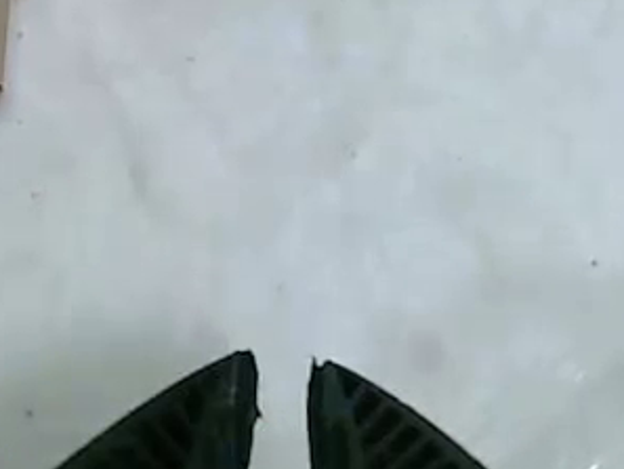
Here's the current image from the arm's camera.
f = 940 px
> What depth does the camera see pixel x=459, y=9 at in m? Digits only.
0.222
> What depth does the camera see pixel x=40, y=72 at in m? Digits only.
0.206
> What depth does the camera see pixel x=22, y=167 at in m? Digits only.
0.198
